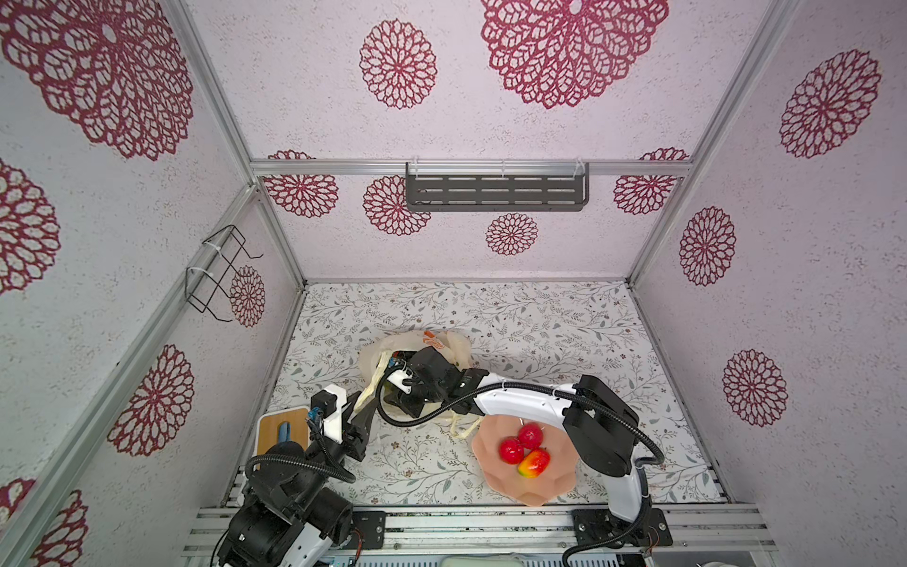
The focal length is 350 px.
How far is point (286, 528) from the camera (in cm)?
48.9
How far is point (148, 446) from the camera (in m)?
0.65
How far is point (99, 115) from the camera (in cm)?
55.5
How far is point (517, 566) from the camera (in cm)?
68.7
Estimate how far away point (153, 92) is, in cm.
65.6
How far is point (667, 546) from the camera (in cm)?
73.4
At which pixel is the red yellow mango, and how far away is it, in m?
(535, 462), 0.803 m
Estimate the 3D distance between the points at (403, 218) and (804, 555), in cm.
120.9
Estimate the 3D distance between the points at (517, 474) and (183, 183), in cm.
96.4
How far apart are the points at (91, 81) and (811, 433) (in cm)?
137.9
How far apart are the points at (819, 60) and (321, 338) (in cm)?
127.8
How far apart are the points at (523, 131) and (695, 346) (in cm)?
75.1
